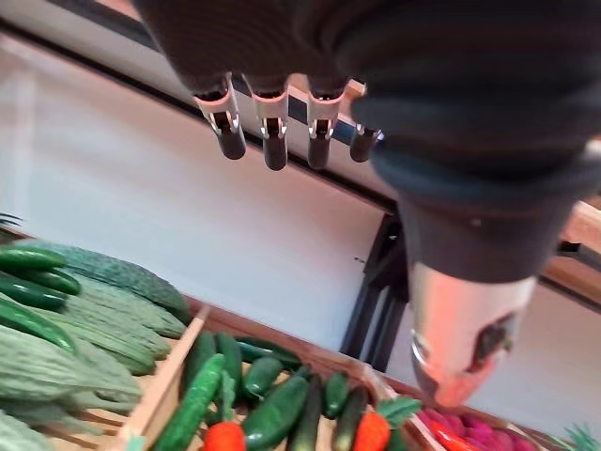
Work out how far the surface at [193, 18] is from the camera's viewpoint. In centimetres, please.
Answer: 6.1
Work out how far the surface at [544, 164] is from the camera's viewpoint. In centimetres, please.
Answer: 5.0
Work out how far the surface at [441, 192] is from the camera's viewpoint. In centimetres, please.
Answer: 5.6
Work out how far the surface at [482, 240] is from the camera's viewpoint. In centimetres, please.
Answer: 5.8
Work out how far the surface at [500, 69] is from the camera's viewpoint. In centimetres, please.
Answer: 4.5
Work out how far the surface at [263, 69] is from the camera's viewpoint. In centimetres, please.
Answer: 7.7
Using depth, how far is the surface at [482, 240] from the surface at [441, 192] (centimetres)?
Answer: 1.3
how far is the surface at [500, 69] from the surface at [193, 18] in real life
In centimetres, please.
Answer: 6.2
